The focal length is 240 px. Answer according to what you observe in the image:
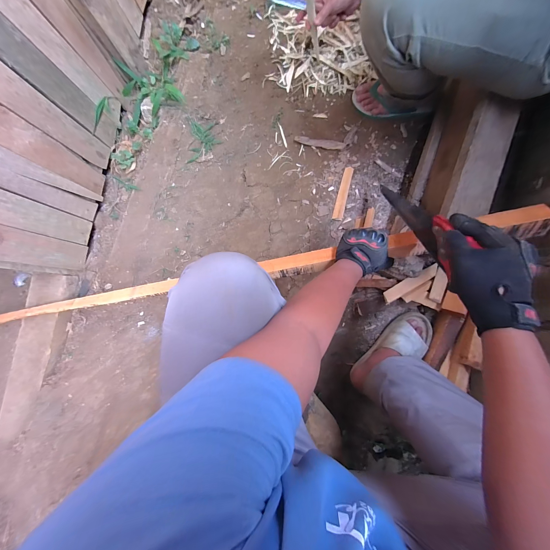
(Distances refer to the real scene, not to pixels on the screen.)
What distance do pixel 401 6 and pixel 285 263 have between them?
495mm

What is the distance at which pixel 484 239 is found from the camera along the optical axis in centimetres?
32.4

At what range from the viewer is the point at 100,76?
2.570ft

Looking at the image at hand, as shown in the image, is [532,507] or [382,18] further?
[382,18]

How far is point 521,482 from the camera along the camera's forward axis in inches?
9.72

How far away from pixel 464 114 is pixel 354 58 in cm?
39.0

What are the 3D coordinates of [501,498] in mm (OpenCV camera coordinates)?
(242, 238, 254)

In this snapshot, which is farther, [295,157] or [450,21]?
[295,157]

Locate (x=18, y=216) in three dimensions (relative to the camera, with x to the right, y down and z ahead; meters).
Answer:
(-0.674, -0.153, 0.625)

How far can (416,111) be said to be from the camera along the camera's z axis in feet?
2.533

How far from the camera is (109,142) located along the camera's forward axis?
85.9 cm

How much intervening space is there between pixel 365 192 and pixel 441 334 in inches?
19.39

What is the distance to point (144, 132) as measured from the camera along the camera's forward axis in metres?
0.875

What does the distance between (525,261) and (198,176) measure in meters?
0.876

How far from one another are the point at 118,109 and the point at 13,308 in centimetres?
86.8

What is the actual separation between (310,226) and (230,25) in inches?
31.73

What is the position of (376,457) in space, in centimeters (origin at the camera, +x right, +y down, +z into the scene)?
(30.4, 54.4, 71.0)

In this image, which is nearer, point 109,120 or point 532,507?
point 532,507

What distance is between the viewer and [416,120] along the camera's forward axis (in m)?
0.783

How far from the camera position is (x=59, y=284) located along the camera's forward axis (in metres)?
0.783

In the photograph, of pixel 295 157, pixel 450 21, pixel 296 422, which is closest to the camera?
pixel 296 422

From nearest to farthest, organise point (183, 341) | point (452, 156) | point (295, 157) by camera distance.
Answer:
1. point (183, 341)
2. point (452, 156)
3. point (295, 157)

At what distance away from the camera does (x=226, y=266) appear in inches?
11.58
